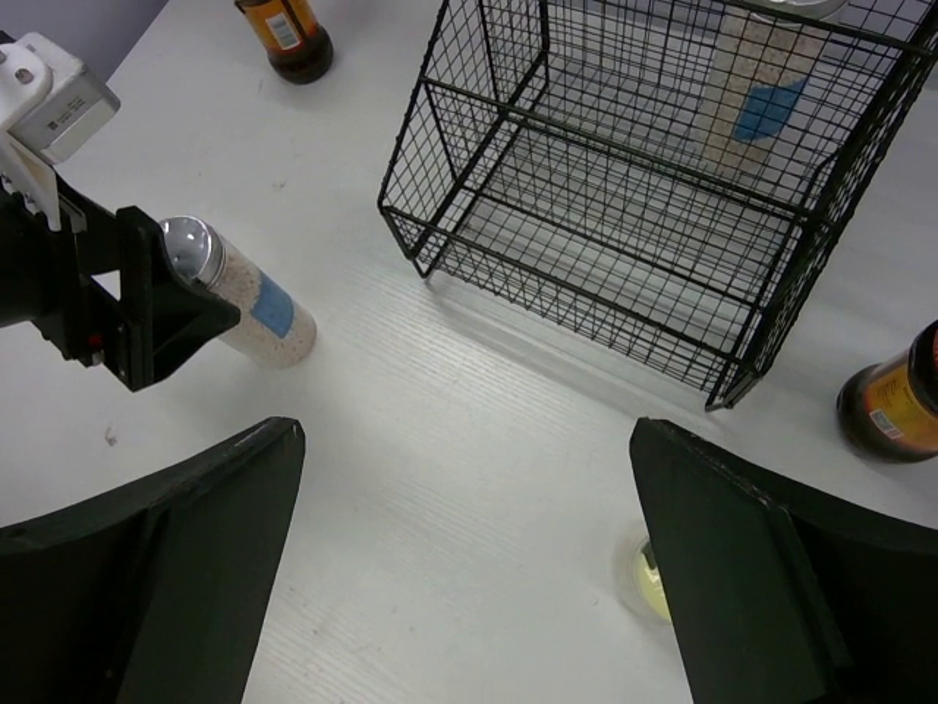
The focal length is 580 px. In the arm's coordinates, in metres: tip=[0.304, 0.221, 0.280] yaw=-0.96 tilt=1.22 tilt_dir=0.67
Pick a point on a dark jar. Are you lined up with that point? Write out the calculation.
Dark jar: at (887, 404)
Going straight down, the gripper lands at: (541, 515)
Offset right in the picture ~ 0.208 m
Offset up in the picture ~ 0.052 m
Picture right, in the arm's axes = (cos(yaw), sin(yaw)) = (cos(-0.96), sin(-0.96)) = (0.574, -0.819)
Picture up, in the arm's axes = (-sin(yaw), cos(yaw)) = (0.819, 0.574)
Move = offset right * picture right + offset up * picture up = 0.208 * (0.574, -0.819) + 0.052 * (0.819, 0.574) = (0.162, -0.141) m
Target = tip + move = (0.304, 0.221) + (0.162, -0.141) = (0.466, 0.080) m
Length of the move = sqrt(0.162**2 + (-0.141)**2) = 0.215 m
Lined up (within 0.02 m)? 0.215 >= 0.02, so no
